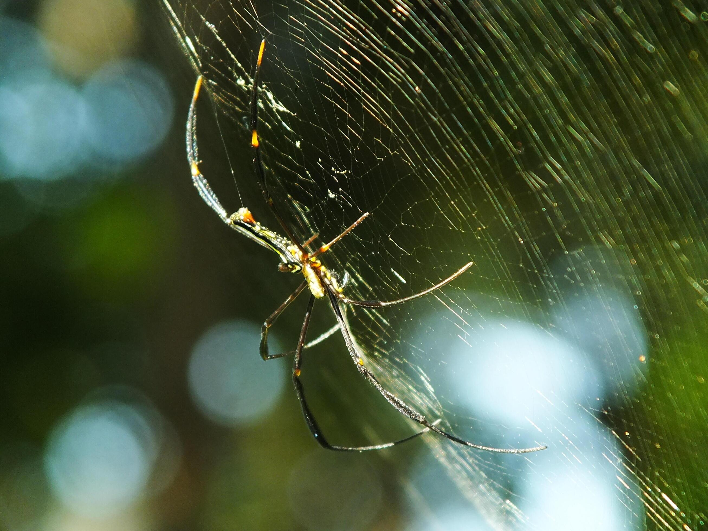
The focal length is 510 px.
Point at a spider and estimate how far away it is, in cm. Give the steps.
Location: (313, 282)
Opposite edges: (192, 98), (413, 435)
Size in the image = √((413 − 192)² + (435 − 98)²) = 403 px
Physical size ≈ 9.5 cm
Depth = focal length × physical size / size in the image = 510 × 9.5 / 403 = 12.0 cm
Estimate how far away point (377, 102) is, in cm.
9.1
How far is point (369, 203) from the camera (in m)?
0.10
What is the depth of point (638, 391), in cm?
11.0
